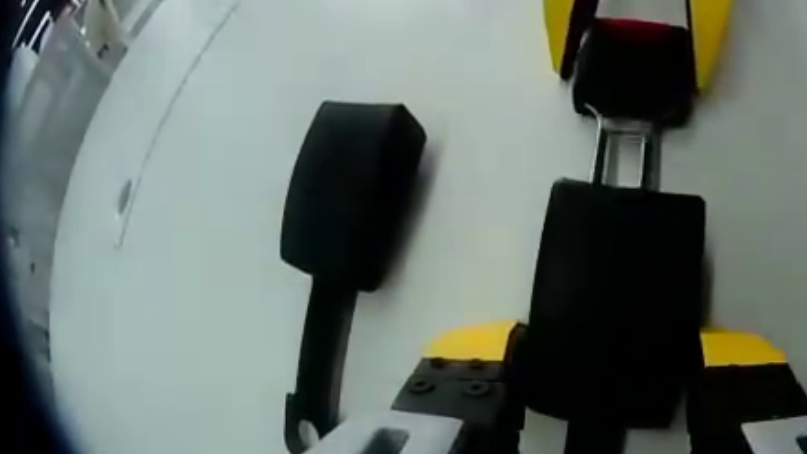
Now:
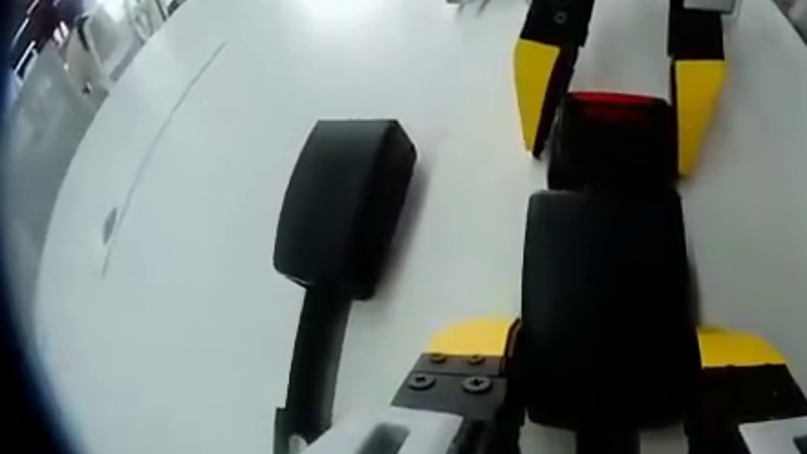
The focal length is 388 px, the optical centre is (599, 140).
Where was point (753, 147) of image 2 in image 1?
[785, 147]
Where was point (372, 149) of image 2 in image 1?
[377, 136]
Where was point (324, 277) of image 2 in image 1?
[329, 271]
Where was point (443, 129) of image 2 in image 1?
[458, 105]
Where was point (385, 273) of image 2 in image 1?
[392, 263]
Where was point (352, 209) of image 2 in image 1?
[357, 201]
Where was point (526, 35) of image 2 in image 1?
moved
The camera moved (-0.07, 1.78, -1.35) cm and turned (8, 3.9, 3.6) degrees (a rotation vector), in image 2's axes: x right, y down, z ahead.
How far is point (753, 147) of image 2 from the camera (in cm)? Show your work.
In image 1: (785, 147)
Lens distortion: too large to triangulate
Estimated depth ~ 17.9 cm
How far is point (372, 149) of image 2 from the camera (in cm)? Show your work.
In image 1: (377, 136)
Lens distortion: too large to triangulate
Estimated depth ~ 13.6 cm
